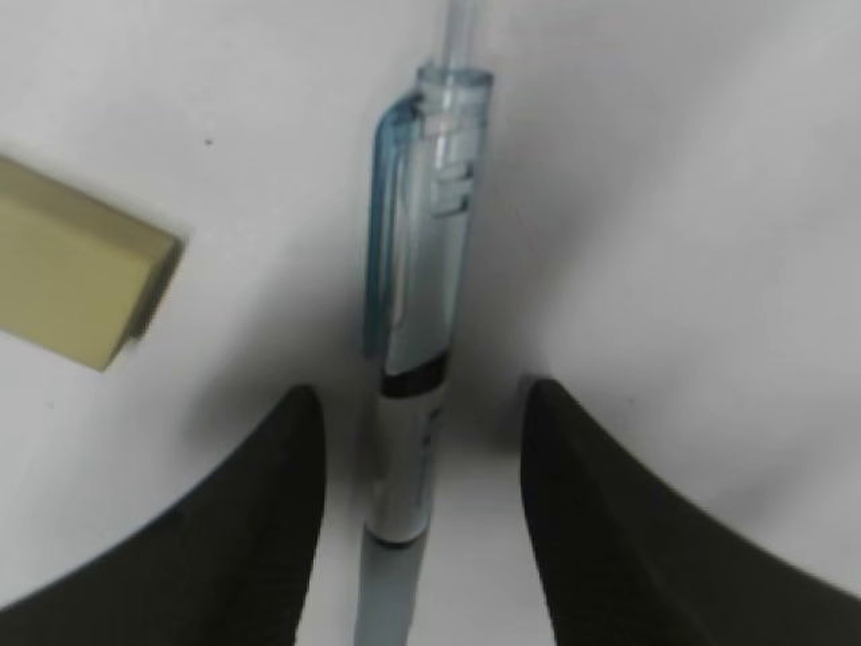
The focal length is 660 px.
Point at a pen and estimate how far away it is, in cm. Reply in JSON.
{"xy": [419, 325], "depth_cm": 9.5}
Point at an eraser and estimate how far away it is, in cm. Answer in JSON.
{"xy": [74, 283], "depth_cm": 9.0}
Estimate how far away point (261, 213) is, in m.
0.098
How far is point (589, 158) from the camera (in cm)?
9.6
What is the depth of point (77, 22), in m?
0.085
